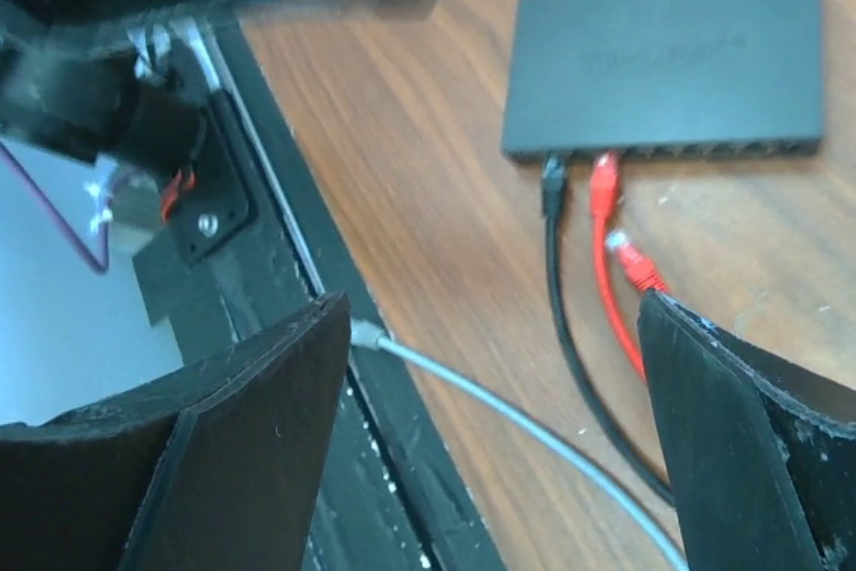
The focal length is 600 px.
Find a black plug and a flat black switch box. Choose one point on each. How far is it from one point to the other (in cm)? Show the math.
Black plug: at (553, 177), depth ~ 32.3 cm
Flat black switch box: at (667, 55), depth ~ 30.5 cm
Offset across the image ~ 8.4 cm
Depth offset = 32.3 - 30.5 = 1.8 cm
Distance = sqrt(offset across the image**2 + depth offset**2) = sqrt(8.4**2 + 1.8**2) = 8.6 cm
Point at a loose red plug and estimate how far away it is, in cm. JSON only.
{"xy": [635, 264], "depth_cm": 29.8}
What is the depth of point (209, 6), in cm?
11.6
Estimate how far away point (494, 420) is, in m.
0.318
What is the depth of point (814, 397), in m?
0.086
